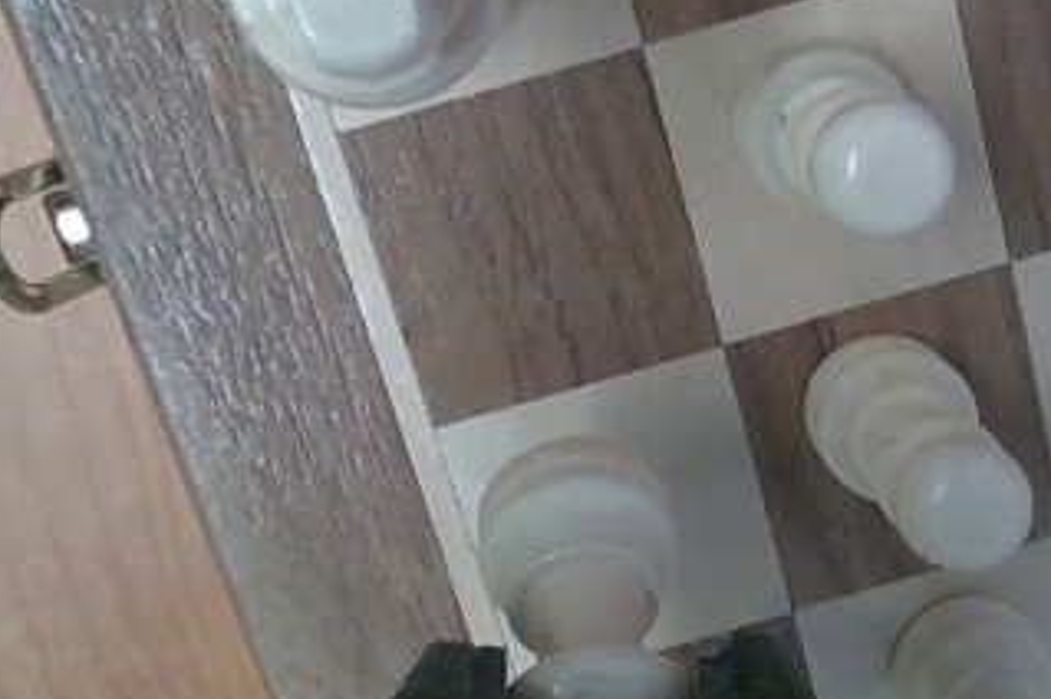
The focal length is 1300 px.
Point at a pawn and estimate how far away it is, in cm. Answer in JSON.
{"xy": [891, 410], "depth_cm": 11.7}
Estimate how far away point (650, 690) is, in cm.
8.7
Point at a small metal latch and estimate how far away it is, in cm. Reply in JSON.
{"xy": [41, 179], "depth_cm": 13.1}
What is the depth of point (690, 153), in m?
0.123
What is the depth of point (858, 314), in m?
0.128
